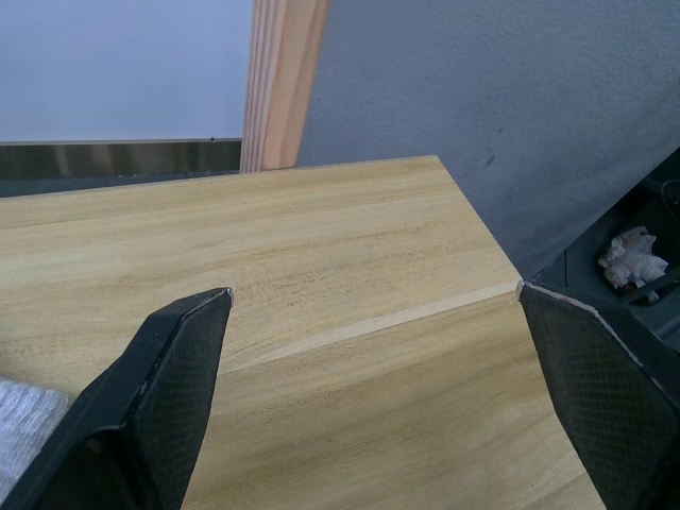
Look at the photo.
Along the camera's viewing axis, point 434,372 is 0.189 m out.
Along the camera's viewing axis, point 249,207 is 0.225 m out.
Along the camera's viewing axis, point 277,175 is 0.243 m out.
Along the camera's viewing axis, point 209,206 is 0.219 m out.
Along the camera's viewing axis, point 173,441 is 0.071 m out.
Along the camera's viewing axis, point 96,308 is 0.172 m out.
